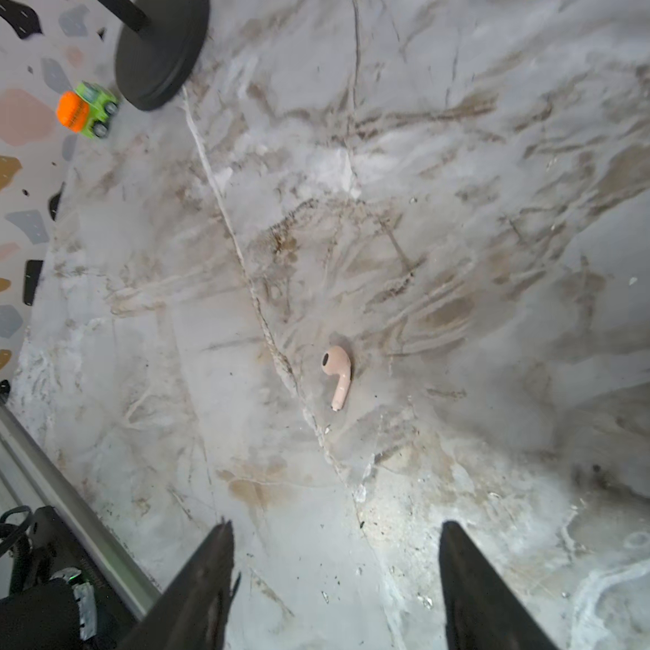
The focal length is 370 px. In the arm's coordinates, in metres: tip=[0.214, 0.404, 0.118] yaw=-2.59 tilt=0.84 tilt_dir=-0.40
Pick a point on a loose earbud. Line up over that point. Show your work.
Loose earbud: pixel (340, 359)
Where the gripper would land: (444, 478)
Gap right in the picture ≈ -0.049 m
Gap up in the picture ≈ 0.055 m
Picture right, in the arm's axes = (cos(yaw), sin(yaw)) = (cos(-2.59), sin(-2.59)) = (-0.852, -0.524)
Picture up, in the arm's axes = (-sin(yaw), cos(yaw)) = (0.524, -0.852)
Move = gap right × picture right + gap up × picture up = -0.049 × (-0.852, -0.524) + 0.055 × (0.524, -0.852) = (0.071, -0.021) m
Goal = tip + move = (0.214, 0.404) + (0.071, -0.021) = (0.285, 0.383) m
Distance to move = √(0.071² + (-0.021)²) = 0.074 m
Lined up before the move (within 0.02 m)? 0.074 ≥ 0.02, so no
